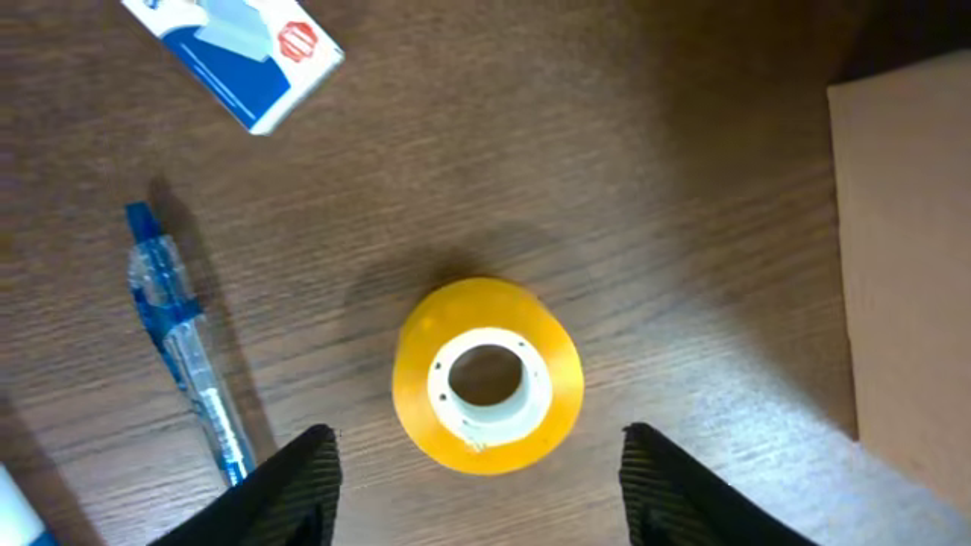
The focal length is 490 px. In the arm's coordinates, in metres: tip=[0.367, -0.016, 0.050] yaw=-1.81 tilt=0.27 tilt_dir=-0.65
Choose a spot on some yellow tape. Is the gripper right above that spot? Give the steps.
Yellow tape: at (486, 376)
Where the gripper would land: (465, 364)
Gap right in the image ≈ 0.008 m
Gap up in the image ≈ -0.011 m
Image right, in the arm's axes = (cos(yaw), sin(yaw)) = (cos(-1.81), sin(-1.81)) = (-0.237, -0.972)
Image up, in the arm's axes = (-sin(yaw), cos(yaw)) = (0.972, -0.237)
Move = gap right · image right + gap up · image up = 0.008 · (-0.237, -0.972) + (-0.011) · (0.972, -0.237) = (-0.013, -0.005) m
Target = tip + move = (0.367, -0.016) + (-0.013, -0.005) = (0.354, -0.021) m
Distance to move = √((-0.013)² + (-0.005)²) = 0.014 m
Lined up (within 0.02 m)? 0.014 < 0.02, so yes
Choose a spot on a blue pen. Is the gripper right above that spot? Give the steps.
Blue pen: at (190, 364)
Where the gripper would land: (465, 364)
Gap right in the image ≈ -0.077 m
Gap up in the image ≈ -0.001 m
Image right, in the arm's axes = (cos(yaw), sin(yaw)) = (cos(-1.81), sin(-1.81)) = (-0.237, -0.972)
Image up, in the arm's axes = (-sin(yaw), cos(yaw)) = (0.972, -0.237)
Move = gap right · image right + gap up · image up = -0.077 · (-0.237, -0.972) + (-0.001) · (0.972, -0.237) = (0.017, 0.075) m
Target = tip + move = (0.367, -0.016) + (0.017, 0.075) = (0.384, 0.059) m
Distance to move = √(0.017² + 0.075²) = 0.077 m
Lined up (within 0.02 m)? 0.077 ≥ 0.02, so no
